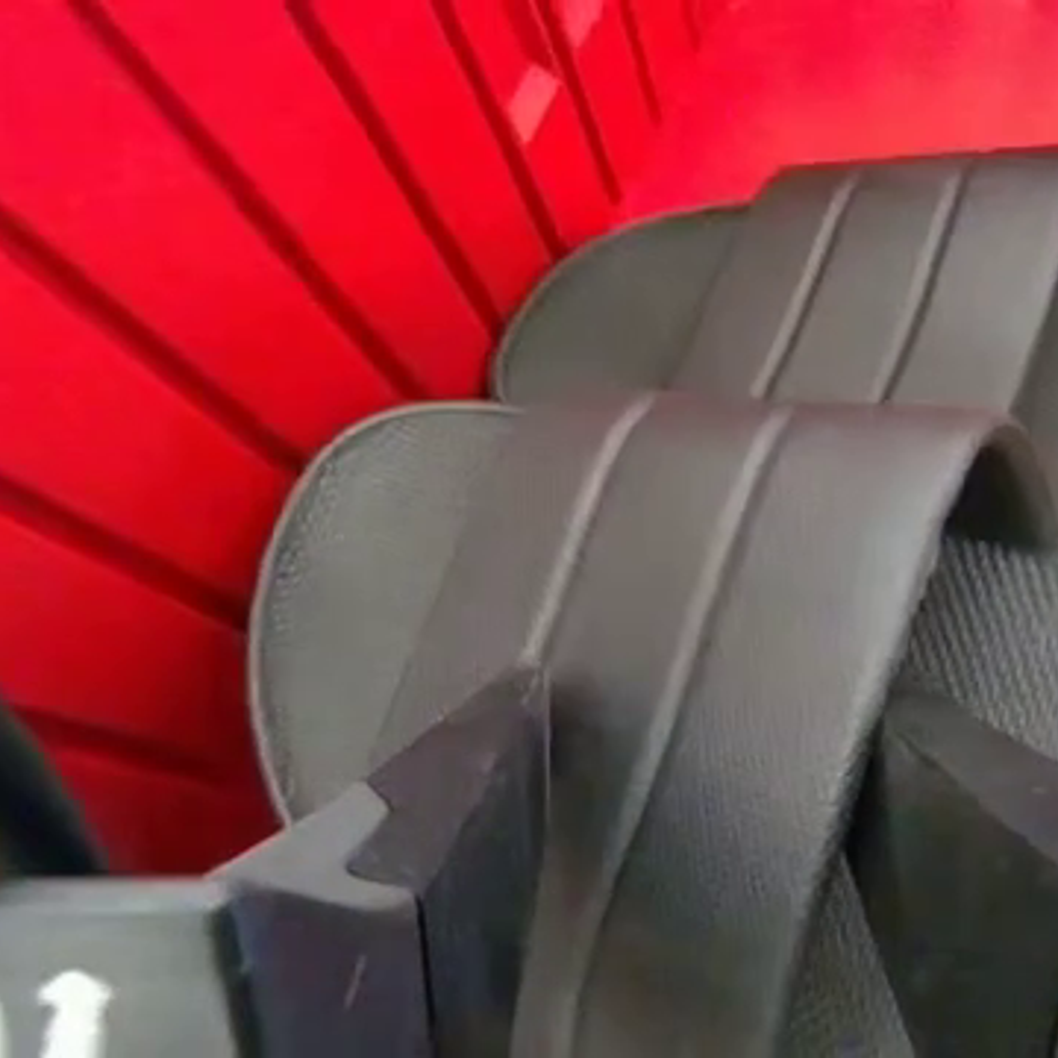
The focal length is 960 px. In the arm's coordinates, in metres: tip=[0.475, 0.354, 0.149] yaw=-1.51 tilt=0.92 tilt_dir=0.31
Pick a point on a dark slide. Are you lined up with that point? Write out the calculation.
Dark slide: pixel (689, 589)
Going straight down, the gripper lands at: (697, 703)
Gap right in the image ~ 0.003 m
Gap up in the image ~ 0.009 m
Image right, in the arm's axes = (cos(yaw), sin(yaw)) = (cos(-1.51), sin(-1.51)) = (0.061, -0.998)
Image up, in the arm's axes = (-sin(yaw), cos(yaw)) = (0.998, 0.061)
Move = gap right * image right + gap up * image up = 0.003 * (0.061, -0.998) + 0.009 * (0.998, 0.061) = (0.009, -0.002) m
Target = tip + move = (0.475, 0.354) + (0.009, -0.002) = (0.484, 0.352) m
Distance to move = sqrt(0.009**2 + (-0.002)**2) = 0.009 m
Lined up (within 0.02 m)? 0.009 < 0.02, so yes
